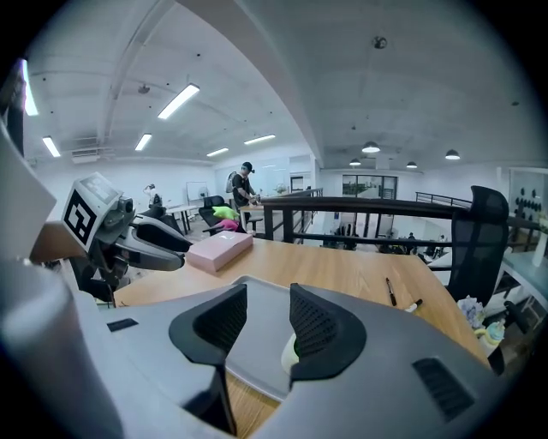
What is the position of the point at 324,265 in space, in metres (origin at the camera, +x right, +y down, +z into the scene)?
(0.234, 0.193, 0.523)

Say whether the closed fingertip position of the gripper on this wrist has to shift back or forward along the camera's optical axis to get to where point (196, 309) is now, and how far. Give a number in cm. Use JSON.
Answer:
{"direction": "back", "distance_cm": 3.3}

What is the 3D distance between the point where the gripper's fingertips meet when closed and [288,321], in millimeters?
267

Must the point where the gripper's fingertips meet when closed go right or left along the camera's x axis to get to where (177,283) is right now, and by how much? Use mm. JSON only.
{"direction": "left", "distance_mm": 368}

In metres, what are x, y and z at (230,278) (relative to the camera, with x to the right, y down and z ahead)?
(-0.159, 0.227, 0.477)

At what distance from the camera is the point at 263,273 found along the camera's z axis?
0.505 meters

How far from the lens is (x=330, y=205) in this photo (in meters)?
0.681

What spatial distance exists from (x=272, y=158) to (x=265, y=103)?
228.9 centimetres

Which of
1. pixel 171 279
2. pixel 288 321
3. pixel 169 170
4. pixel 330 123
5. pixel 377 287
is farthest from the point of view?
pixel 169 170

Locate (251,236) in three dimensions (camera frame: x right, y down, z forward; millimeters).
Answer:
(-118, 93, 767)

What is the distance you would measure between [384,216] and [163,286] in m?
9.126

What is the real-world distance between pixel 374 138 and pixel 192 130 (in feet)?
23.802

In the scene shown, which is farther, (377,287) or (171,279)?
(171,279)

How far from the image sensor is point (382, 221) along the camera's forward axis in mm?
6259

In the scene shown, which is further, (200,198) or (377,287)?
(200,198)

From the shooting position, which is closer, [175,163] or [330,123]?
[330,123]

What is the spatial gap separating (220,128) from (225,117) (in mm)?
791

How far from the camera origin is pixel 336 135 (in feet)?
14.502

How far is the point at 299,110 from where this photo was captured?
1446 millimetres

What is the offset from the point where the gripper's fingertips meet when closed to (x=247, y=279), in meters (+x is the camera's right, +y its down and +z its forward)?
(-0.078, 0.154, 0.329)

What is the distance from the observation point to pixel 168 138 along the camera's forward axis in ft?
12.832

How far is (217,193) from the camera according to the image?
635.1 centimetres

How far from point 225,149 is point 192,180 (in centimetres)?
223.6

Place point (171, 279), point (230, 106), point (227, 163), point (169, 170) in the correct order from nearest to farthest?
point (171, 279) → point (230, 106) → point (169, 170) → point (227, 163)

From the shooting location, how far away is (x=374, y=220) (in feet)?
21.194

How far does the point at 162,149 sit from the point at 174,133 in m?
0.854

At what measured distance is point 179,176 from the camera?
496.4cm
